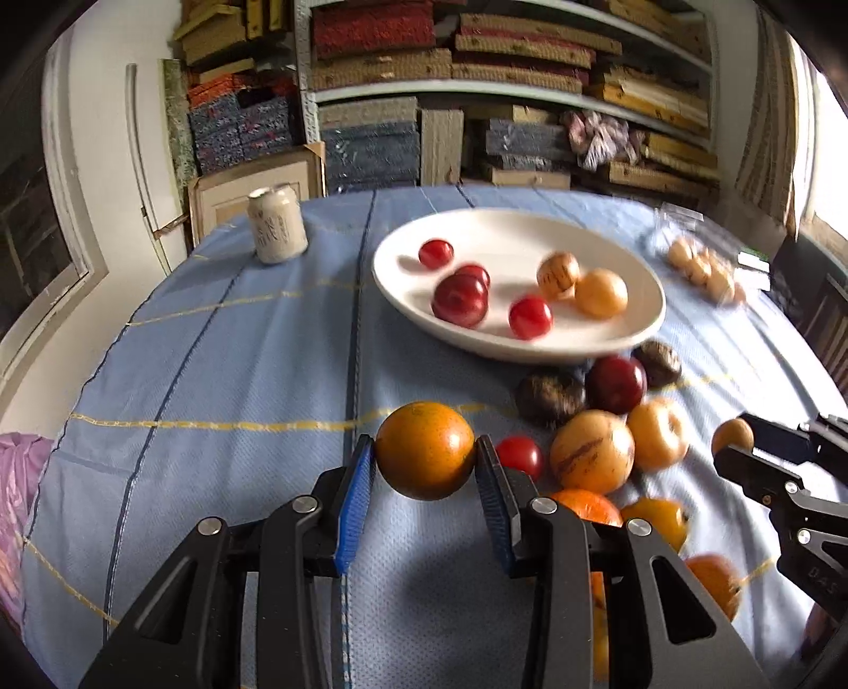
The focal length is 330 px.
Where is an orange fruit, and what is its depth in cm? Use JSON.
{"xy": [425, 451], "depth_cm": 10.7}
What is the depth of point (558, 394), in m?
0.167
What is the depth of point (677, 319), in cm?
25.6
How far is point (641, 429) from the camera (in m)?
0.140
